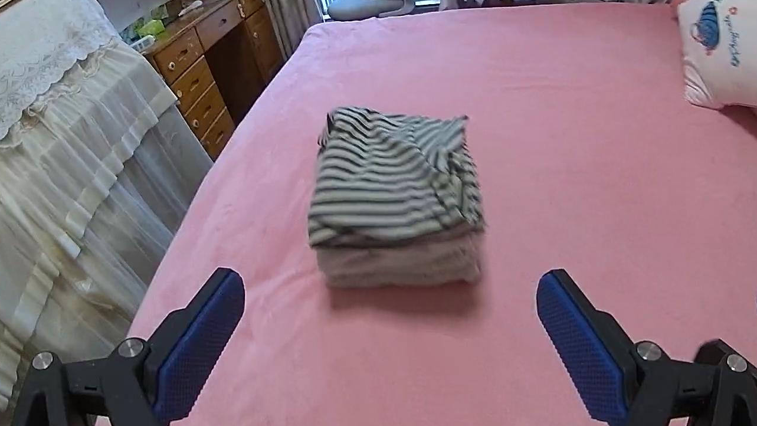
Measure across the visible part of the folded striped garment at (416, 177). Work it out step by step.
True size ≈ 20.7 cm
Opposite edges: (317, 176), (477, 179)
Size in pixels = √((477 − 317)² + (179 − 176)²) = 160 px
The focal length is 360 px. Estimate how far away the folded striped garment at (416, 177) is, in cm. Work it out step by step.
Distance = focal length × true size / size in pixels = 360 × 20.7 / 160 = 46.6 cm
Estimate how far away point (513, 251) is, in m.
0.532
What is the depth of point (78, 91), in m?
0.829
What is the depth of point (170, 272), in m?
0.579
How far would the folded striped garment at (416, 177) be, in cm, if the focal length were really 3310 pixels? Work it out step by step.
Distance = focal length × true size / size in pixels = 3310 × 20.7 / 160 = 428.2 cm
